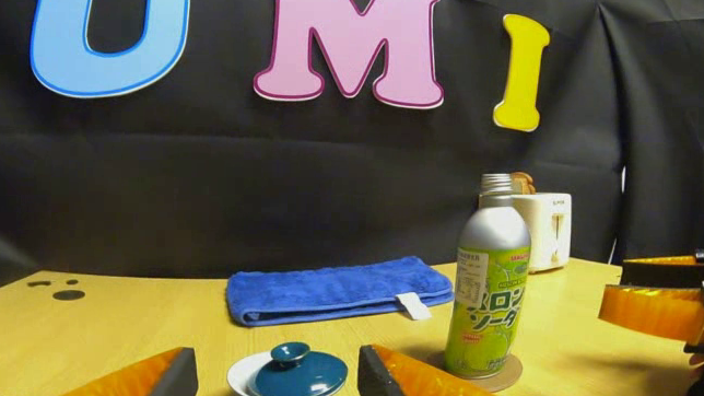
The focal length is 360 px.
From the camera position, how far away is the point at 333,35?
1.863ft

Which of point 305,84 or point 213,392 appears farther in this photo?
point 305,84

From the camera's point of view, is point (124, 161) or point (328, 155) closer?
point (124, 161)

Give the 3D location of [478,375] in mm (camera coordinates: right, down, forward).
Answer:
(115, 168, 251)

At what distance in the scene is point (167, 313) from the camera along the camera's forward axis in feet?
1.29

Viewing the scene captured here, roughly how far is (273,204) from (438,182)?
31.7 centimetres

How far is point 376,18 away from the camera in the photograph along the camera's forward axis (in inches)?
23.26

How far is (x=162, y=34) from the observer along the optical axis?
0.45m

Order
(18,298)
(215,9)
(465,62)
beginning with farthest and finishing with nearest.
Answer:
1. (465,62)
2. (215,9)
3. (18,298)

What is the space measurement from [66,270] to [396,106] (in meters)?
0.71

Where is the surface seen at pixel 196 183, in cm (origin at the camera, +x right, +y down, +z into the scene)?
(-25.0, -2.7, 53.2)

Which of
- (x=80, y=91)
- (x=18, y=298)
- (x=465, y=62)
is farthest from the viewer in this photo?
(x=465, y=62)

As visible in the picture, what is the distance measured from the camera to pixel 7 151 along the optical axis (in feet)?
1.24

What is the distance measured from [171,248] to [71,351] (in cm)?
31.9

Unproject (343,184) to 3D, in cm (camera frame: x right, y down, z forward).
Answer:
(-1.4, -2.7, 61.6)

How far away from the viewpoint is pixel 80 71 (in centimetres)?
40.8

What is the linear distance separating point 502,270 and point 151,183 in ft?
1.69

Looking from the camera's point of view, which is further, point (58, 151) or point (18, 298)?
point (58, 151)

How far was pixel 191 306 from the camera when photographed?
0.43m

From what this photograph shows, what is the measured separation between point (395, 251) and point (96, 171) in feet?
1.83

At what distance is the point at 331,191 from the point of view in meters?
0.61

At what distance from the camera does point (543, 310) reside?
0.41 m

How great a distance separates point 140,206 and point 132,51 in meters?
0.29
